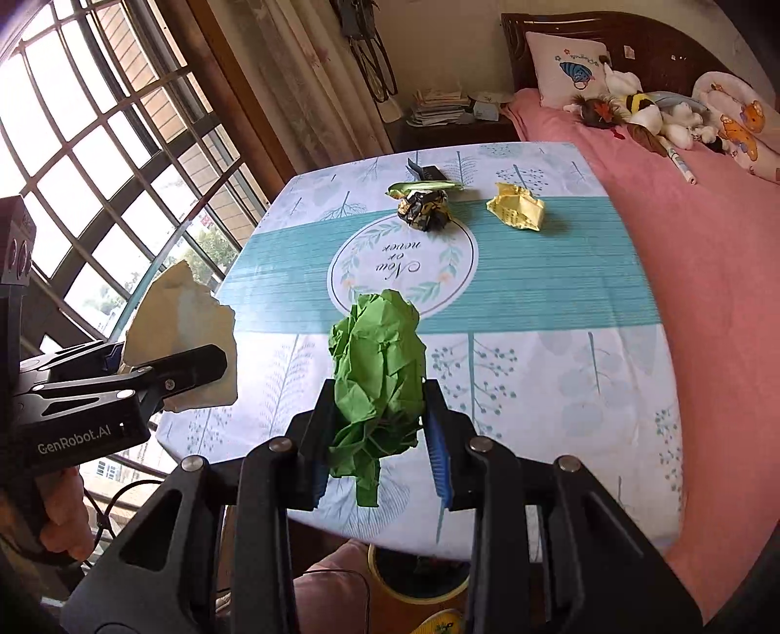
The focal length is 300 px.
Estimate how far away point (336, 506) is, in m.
0.233
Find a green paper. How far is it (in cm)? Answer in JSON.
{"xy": [378, 350], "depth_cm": 11.4}
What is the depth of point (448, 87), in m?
1.143
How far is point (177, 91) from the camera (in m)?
0.569
